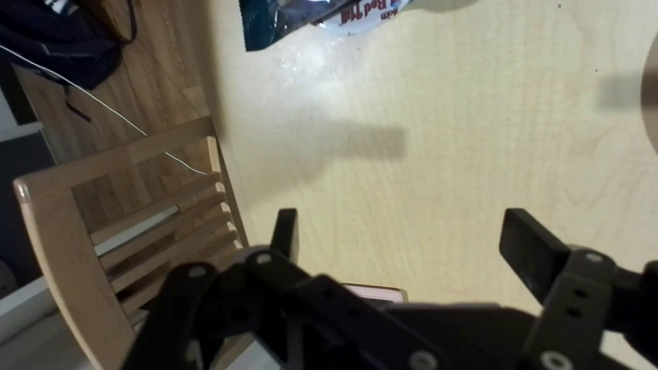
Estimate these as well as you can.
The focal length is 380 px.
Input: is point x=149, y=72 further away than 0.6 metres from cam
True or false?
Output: true
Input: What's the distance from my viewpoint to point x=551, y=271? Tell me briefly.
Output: Estimated at 0.126 metres.
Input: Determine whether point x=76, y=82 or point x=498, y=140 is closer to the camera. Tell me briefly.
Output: point x=498, y=140
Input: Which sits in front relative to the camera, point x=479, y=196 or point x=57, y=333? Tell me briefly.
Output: Going with point x=479, y=196.
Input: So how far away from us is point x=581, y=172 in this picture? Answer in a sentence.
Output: I'd say 0.298 metres.
